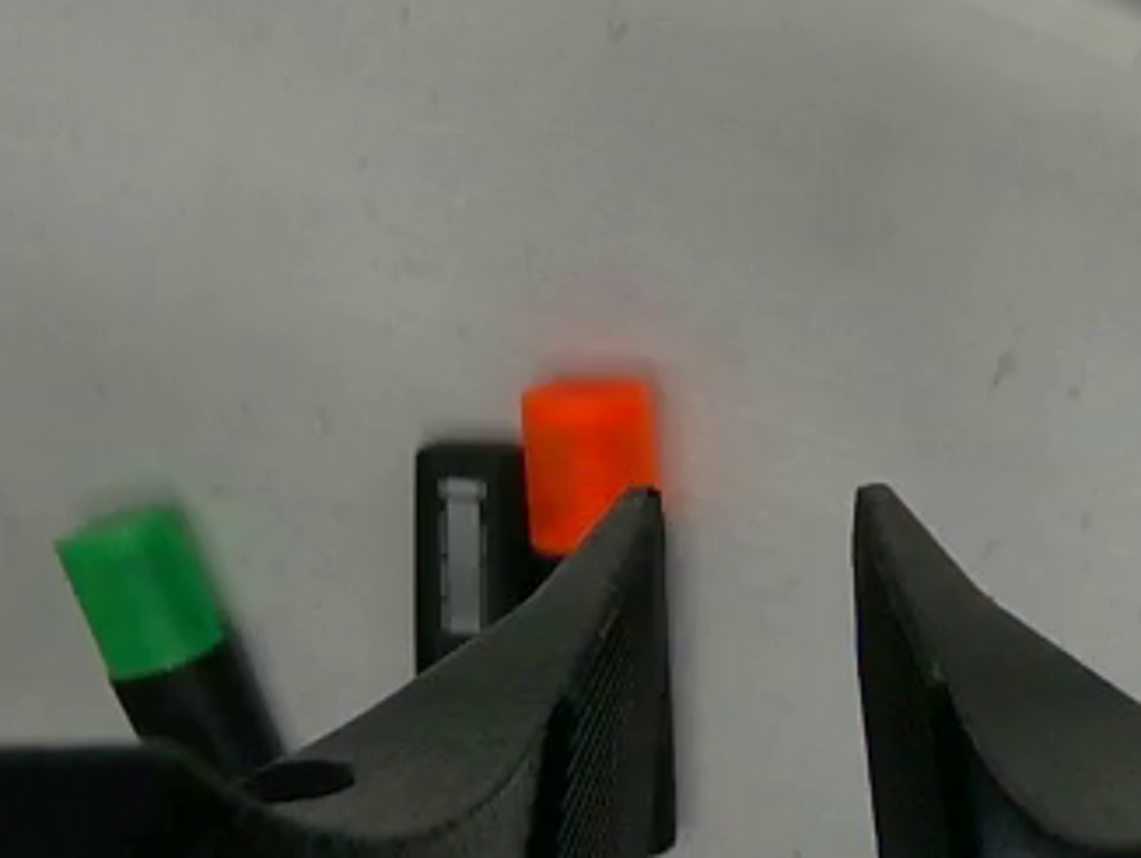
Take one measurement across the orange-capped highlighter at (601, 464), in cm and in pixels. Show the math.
True span ≈ 2.7 cm
Edge pixels: (525, 470), (657, 460)
Span in the image = √((657 − 525)² + (470 − 460)²) = 132 px
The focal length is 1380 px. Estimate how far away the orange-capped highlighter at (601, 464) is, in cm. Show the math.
Depth = focal length × true span / span in the image = 1380 × 2.7 / 132 = 28.2 cm
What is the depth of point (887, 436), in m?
0.282
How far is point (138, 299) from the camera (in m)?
0.291
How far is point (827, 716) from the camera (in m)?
0.297
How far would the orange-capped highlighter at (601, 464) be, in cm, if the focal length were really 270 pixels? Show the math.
Depth = focal length × true span / span in the image = 270 × 2.7 / 132 = 5.5 cm
